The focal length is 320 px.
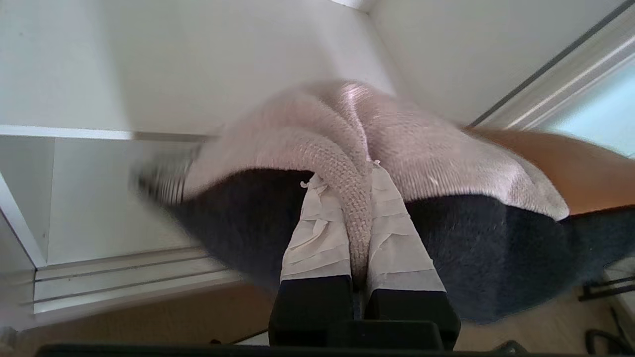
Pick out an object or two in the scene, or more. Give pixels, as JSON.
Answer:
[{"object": "knit fabric", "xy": [356, 208]}]

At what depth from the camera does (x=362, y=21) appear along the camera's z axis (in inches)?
27.90
